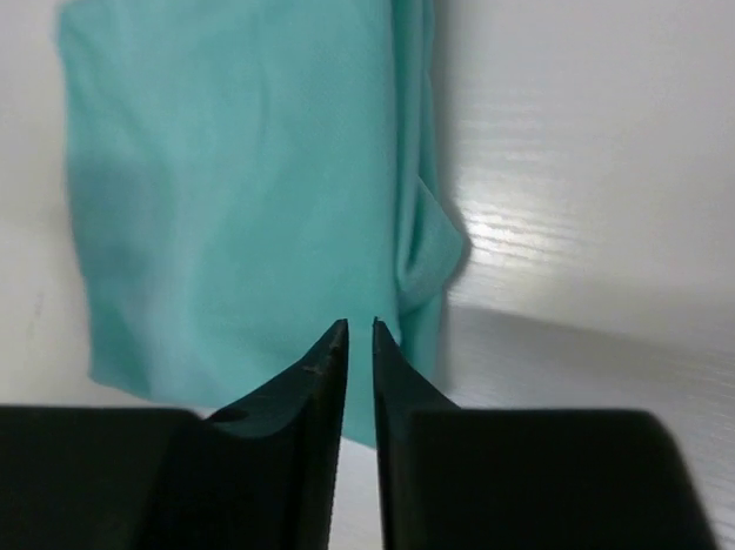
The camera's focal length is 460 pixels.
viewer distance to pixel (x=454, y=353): 0.185m.
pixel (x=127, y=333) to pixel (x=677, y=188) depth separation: 0.115m.
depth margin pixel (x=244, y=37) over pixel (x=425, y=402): 0.104m.
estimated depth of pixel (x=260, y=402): 0.084m.
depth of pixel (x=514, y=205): 0.170m.
